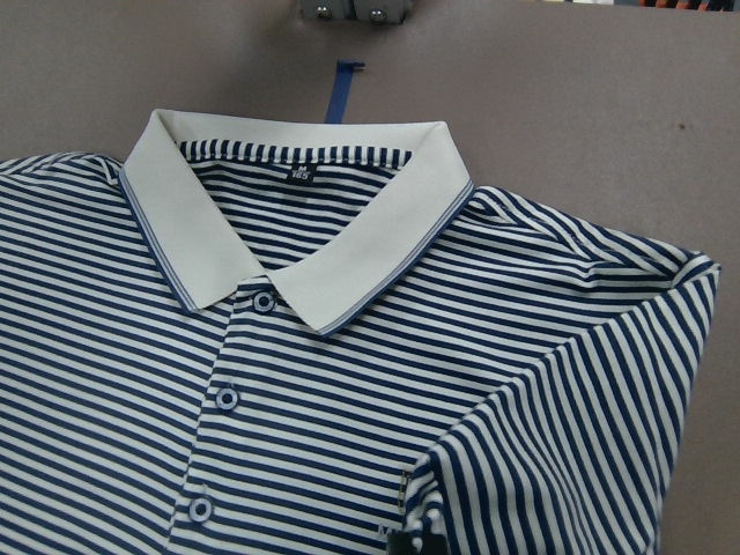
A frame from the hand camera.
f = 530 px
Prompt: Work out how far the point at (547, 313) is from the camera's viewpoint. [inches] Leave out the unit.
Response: 10.1

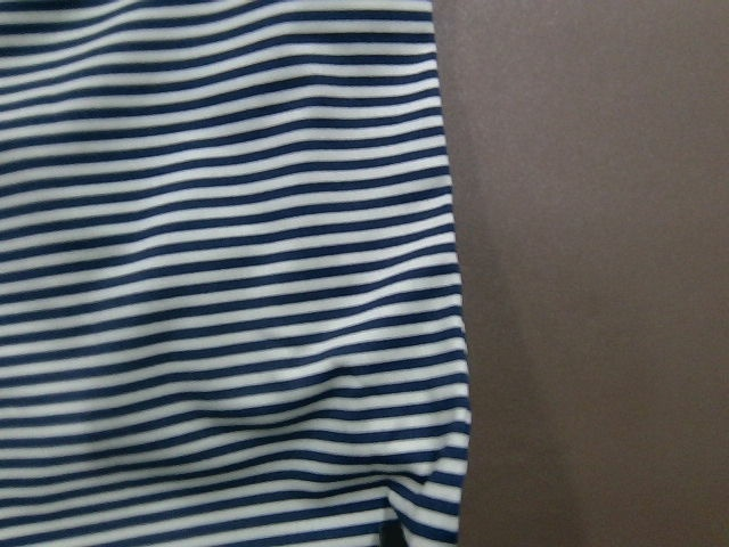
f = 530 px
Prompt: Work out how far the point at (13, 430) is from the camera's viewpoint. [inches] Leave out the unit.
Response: 6.3

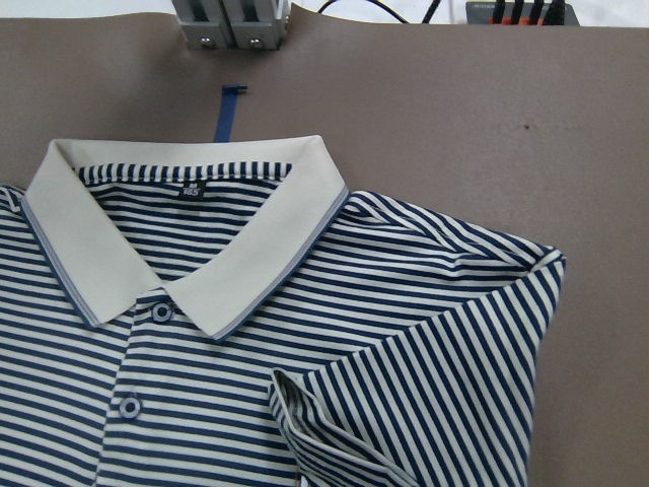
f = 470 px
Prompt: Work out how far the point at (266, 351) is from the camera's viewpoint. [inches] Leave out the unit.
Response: 9.7

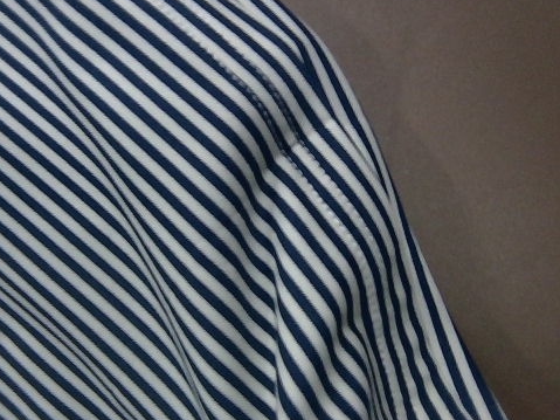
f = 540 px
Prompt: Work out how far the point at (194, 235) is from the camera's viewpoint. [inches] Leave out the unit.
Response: 7.0

